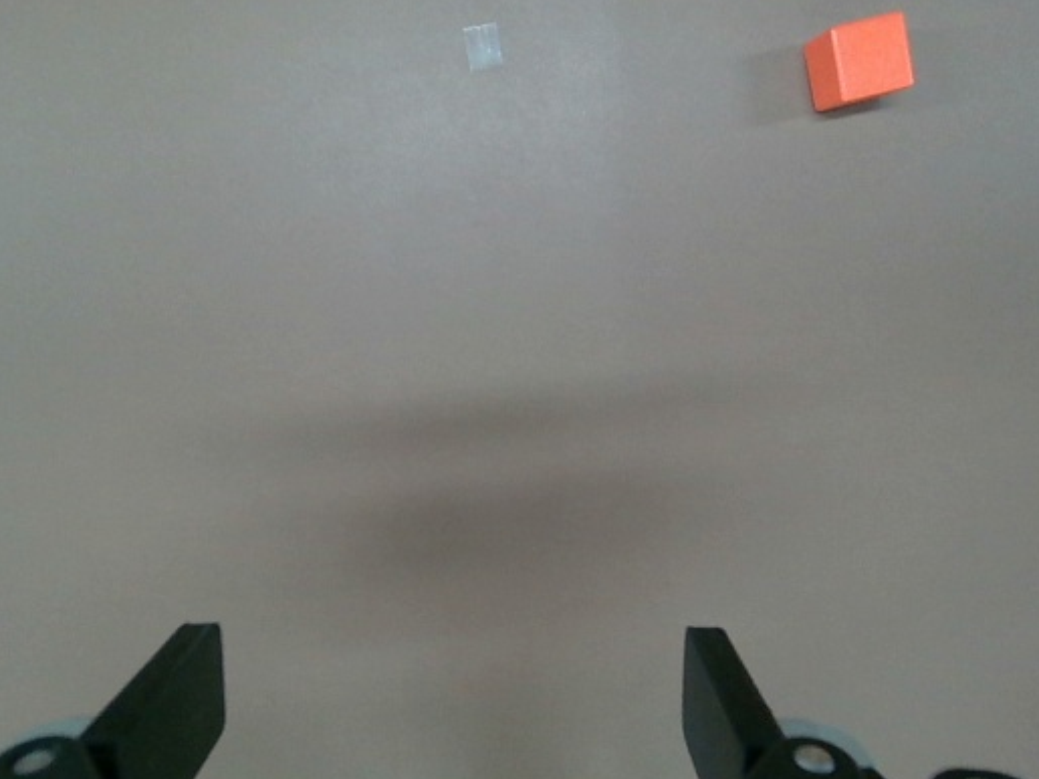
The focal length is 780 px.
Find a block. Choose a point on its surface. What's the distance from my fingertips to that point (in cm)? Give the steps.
Where the fingertips would meet: at (457, 641), depth ≈ 16.4 cm
Block: at (860, 59), depth ≈ 51.9 cm
Ahead = object depth - fingertip depth = 51.9 - 16.4 = 35.5 cm
Right of the fingertips ≈ 24.7 cm
Down from the fingertips ≈ -25.4 cm
Straight-line distance = √(ahead² + right² + down²) = √(35.5² + 24.7² + (-25.4)²) = 50.2 cm
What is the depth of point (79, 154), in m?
0.564
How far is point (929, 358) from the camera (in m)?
0.596
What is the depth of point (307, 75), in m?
0.559
